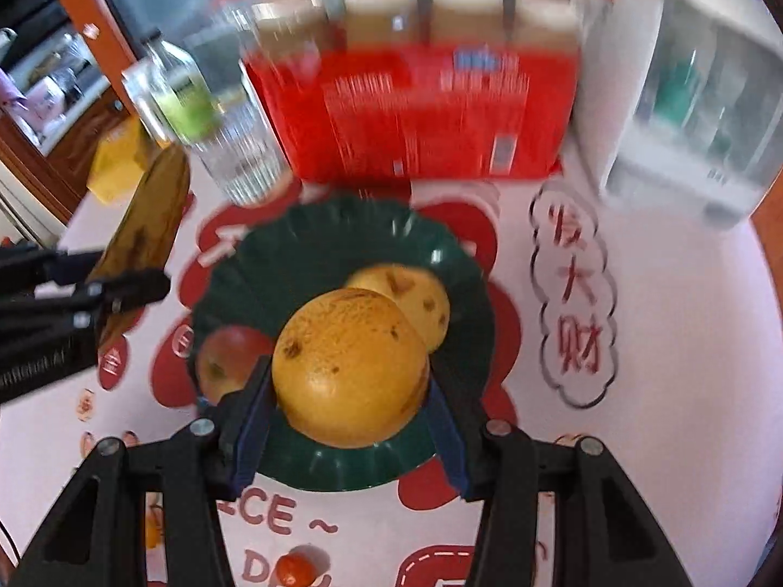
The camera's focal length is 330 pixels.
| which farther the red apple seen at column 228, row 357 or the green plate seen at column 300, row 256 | green plate |
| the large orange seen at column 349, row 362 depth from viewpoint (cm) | 9.0 |
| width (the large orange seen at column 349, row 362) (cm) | 4.9 |
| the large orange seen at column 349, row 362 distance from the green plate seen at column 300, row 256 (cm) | 20.7 |
